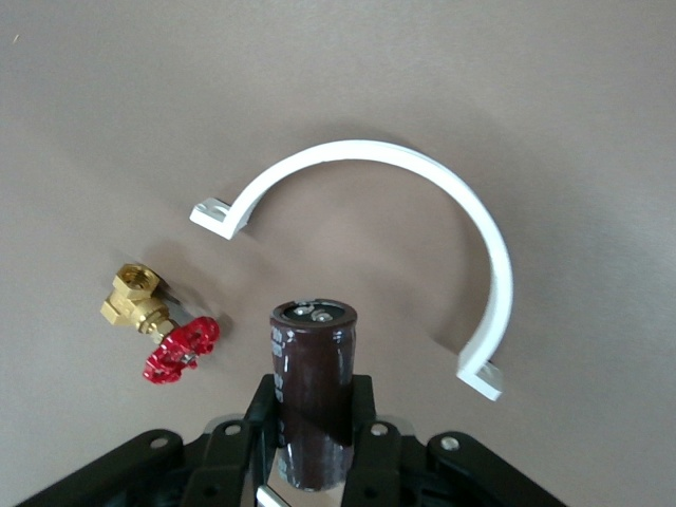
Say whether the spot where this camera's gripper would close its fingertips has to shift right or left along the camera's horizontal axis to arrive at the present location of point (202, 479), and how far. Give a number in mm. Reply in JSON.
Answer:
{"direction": "left", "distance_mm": 21}

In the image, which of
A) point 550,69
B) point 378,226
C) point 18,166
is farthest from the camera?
point 18,166

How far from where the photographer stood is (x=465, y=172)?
212 mm

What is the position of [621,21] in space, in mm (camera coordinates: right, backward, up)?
(122, -178, 103)

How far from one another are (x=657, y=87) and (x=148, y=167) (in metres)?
0.267

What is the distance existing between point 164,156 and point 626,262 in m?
0.263

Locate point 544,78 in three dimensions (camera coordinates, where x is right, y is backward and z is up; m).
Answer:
(0.095, -0.190, 0.084)

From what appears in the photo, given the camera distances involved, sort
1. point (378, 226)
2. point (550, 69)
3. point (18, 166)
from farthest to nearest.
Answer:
point (18, 166)
point (378, 226)
point (550, 69)

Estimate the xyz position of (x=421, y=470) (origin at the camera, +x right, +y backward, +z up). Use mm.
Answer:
(21, -107, -56)

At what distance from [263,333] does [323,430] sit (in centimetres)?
14.6

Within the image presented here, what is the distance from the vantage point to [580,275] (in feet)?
0.720

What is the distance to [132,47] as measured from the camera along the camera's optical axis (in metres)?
0.221

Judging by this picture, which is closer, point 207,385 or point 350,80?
point 350,80

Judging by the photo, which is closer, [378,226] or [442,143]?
[442,143]

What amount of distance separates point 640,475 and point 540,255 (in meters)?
0.166

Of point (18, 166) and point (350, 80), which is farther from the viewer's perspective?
point (18, 166)

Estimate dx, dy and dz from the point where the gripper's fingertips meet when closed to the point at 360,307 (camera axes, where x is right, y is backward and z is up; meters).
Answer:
(0.022, -0.087, 0.032)

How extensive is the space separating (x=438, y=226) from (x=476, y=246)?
2.4 centimetres

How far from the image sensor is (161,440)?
109mm

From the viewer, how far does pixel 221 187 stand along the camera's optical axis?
241 millimetres

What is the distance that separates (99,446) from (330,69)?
1.165ft

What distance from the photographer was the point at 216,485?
0.088 meters

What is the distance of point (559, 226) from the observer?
21.3 centimetres

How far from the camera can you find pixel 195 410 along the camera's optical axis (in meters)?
0.310

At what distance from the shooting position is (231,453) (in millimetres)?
105

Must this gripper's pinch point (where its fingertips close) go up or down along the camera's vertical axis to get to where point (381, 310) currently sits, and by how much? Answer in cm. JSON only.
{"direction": "up", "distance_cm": 3.1}

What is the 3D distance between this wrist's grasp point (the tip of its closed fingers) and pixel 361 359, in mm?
103
